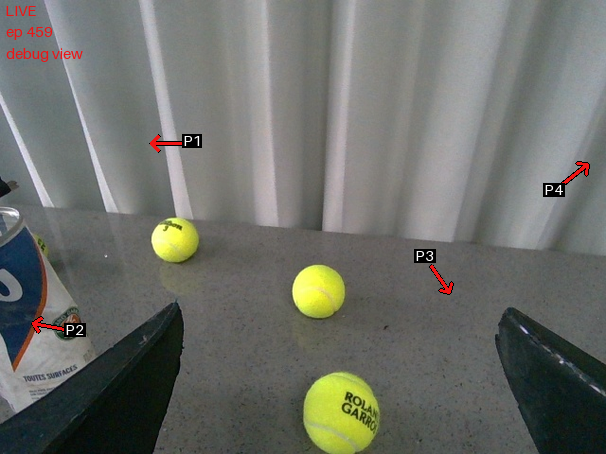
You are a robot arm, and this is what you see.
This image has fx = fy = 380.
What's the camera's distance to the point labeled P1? 675 mm
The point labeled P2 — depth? 248 mm
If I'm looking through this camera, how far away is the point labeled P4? 590 mm
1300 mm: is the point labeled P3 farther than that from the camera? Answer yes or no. No
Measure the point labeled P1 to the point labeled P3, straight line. 560 mm
